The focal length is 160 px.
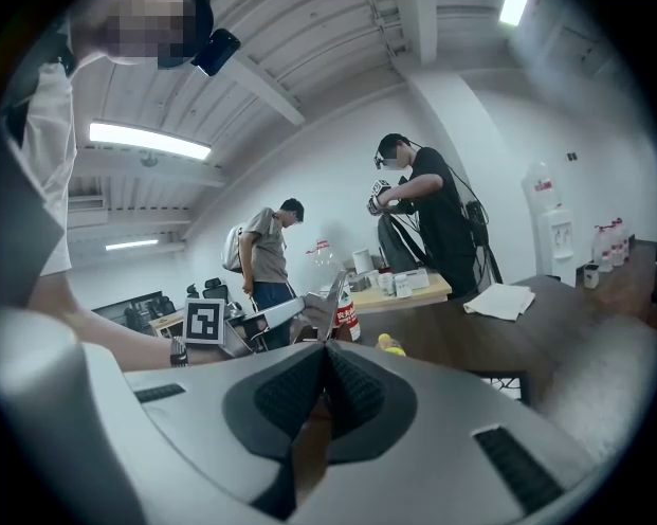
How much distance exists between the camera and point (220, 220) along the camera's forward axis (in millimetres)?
2387

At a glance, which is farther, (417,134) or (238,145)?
(238,145)

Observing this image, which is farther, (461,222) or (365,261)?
(365,261)

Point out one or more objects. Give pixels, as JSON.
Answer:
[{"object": "clip", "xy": [332, 293]}]

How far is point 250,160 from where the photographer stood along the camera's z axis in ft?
6.260

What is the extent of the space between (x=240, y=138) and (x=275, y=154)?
0.485m

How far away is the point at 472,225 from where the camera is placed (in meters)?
0.649

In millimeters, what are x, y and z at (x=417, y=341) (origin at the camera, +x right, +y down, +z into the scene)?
(241, 215, 377)

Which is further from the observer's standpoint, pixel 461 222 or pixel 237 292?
pixel 237 292

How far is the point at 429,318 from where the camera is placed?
46.4cm

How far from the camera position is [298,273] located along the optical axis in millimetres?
1967

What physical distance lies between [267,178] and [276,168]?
0.189 meters

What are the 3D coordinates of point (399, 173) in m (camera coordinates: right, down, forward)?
(0.662, -0.828, 1.288)

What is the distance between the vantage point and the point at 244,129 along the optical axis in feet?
4.529

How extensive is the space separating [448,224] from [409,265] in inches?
11.64

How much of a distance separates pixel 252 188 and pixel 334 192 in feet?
4.122

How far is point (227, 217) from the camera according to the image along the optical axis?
7.503 feet

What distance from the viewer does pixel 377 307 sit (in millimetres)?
754
